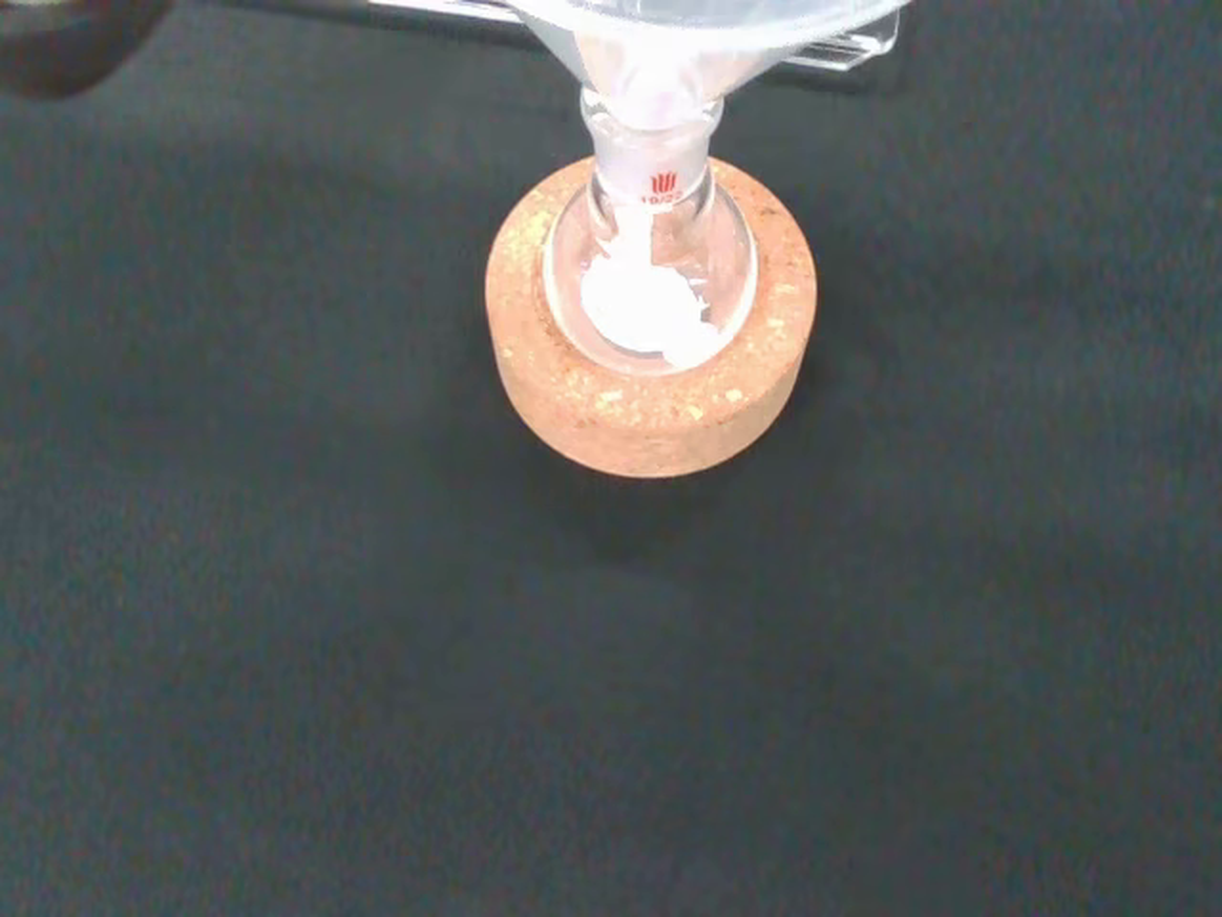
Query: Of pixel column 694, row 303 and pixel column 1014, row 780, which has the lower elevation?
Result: pixel column 1014, row 780
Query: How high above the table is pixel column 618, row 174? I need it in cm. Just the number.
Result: 8.5
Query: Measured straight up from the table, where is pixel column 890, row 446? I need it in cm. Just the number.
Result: 0.0
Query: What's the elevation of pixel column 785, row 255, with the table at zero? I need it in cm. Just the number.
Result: 2.9
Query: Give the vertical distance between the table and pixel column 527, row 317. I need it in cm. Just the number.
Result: 3.0
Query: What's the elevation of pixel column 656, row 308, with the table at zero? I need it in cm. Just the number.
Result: 4.1
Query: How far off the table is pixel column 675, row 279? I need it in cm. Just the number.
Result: 4.7
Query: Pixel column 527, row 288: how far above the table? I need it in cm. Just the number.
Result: 3.0
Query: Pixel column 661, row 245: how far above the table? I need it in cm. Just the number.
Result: 5.9
